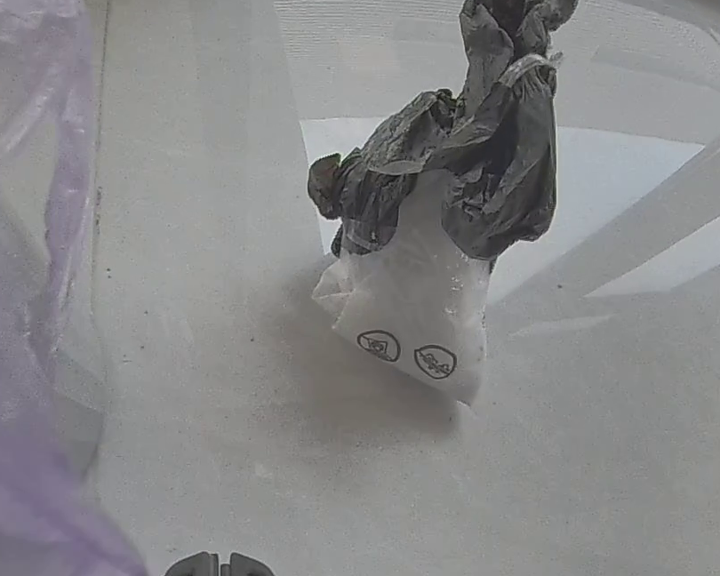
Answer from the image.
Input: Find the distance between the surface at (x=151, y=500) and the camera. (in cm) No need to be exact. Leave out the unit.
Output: 21
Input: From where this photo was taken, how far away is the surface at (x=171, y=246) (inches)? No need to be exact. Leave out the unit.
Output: 11
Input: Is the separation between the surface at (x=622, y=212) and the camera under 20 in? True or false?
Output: True.
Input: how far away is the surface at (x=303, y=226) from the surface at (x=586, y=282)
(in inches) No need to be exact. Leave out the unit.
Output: 8
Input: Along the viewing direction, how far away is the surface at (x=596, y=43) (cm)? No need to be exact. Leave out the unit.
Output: 45
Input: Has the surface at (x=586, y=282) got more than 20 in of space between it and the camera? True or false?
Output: False.
